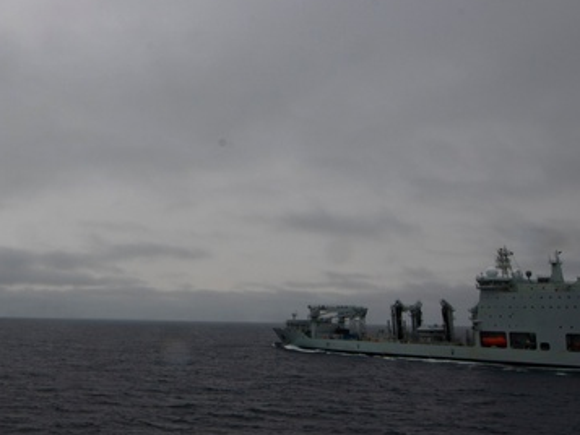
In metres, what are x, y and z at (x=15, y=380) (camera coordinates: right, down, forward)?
(-29.84, 18.41, 67.15)

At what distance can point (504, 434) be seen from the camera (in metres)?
49.8

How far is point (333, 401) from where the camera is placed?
62115mm

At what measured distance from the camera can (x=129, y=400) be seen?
2245 inches

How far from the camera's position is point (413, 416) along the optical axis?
5615cm

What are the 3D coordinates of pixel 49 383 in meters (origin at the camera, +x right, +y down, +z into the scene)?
(-25.47, 18.20, 66.21)

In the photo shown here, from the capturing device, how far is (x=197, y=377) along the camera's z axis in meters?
80.2

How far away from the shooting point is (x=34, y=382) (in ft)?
219

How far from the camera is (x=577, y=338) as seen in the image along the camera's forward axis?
93.7 metres

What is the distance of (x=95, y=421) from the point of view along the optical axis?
4485 cm

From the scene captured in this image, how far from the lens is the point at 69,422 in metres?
43.4

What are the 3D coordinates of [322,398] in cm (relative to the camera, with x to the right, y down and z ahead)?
(197, 1688, 6410)
